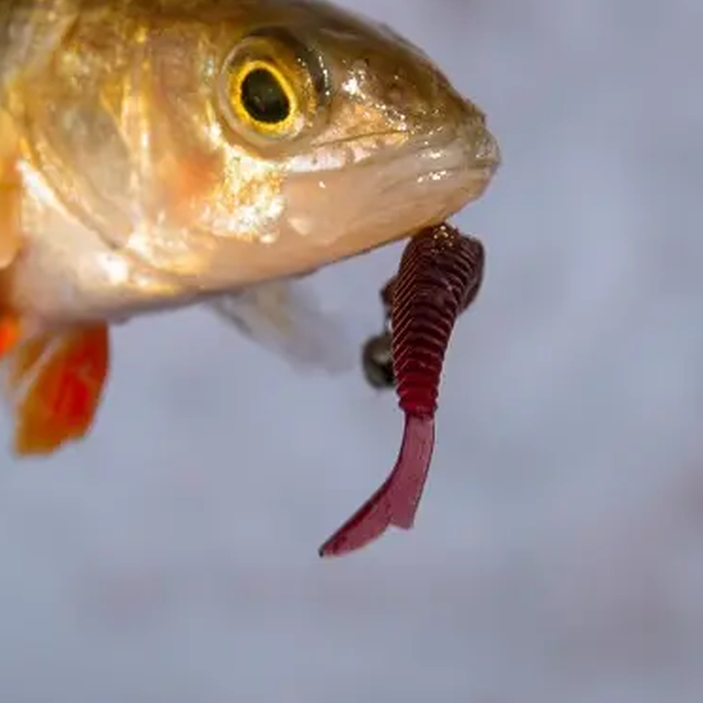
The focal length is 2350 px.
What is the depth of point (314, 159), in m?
0.258
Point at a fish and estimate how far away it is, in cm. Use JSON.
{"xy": [104, 137], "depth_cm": 27.1}
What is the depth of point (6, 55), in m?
0.276
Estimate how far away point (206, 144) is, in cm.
26.5
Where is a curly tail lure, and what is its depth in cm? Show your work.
Position in the image: (412, 367)
Opposite edges: (371, 541), (446, 223)
Apparent size = √((446 − 371)² + (541 − 223)²) = 327 px
Actual size ≈ 3.3 cm
Depth = focal length × actual size ÷ apparent size = 2350 × 3.3 ÷ 327 = 23.7 cm
